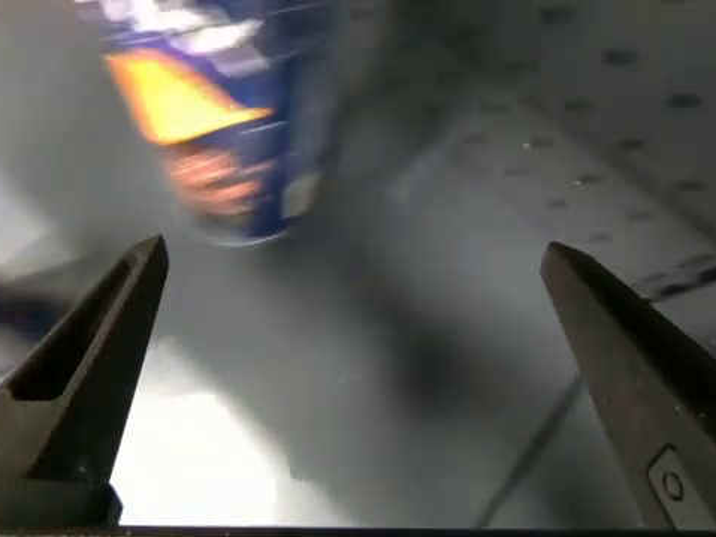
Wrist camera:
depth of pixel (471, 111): 21.4 centimeters
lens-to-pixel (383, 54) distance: 21.9 centimeters
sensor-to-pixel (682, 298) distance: 21.3 centimeters
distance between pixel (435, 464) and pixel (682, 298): 12.5 centimeters
